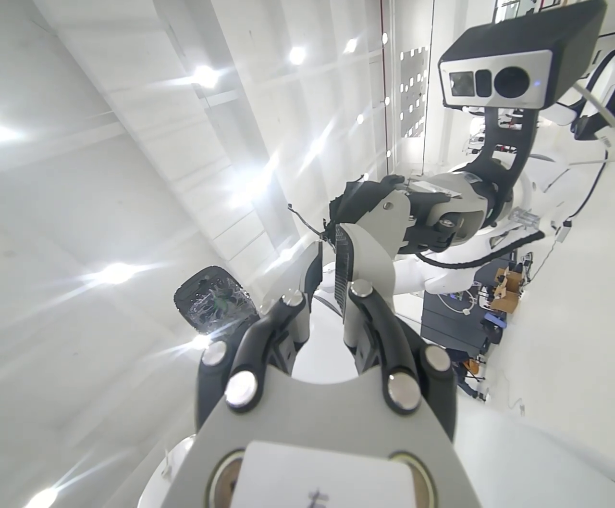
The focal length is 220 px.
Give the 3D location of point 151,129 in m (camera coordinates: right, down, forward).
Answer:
(-2.488, -1.534, 3.043)

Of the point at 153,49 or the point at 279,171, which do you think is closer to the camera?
the point at 153,49

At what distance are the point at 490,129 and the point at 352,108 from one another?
6.47 meters

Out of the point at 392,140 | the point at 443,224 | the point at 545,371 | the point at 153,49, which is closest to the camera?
the point at 443,224

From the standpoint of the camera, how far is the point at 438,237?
0.501 ft

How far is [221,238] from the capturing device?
13.549ft

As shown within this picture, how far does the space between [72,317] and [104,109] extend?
267.0cm

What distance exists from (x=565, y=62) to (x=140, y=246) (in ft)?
14.32

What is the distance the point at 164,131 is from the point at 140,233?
5.101 ft

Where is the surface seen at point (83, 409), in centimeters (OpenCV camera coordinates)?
(-345.4, 244.0, 301.6)

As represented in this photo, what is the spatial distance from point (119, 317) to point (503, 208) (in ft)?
14.51

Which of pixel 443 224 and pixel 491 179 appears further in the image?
pixel 491 179

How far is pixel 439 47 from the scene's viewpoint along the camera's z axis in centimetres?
594.3

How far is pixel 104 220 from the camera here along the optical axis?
9.672 ft

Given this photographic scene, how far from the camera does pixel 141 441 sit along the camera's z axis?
11.847 feet

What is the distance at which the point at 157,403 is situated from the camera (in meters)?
3.67

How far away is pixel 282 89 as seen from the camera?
4167mm

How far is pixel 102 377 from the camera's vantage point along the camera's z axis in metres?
3.11

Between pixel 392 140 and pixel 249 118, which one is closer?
pixel 249 118

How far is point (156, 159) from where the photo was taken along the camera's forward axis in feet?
10.42

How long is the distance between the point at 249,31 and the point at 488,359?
7595 mm

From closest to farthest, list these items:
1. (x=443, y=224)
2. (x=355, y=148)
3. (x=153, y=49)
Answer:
1. (x=443, y=224)
2. (x=153, y=49)
3. (x=355, y=148)

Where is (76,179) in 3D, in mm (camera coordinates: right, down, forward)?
(-3125, -719, 2673)
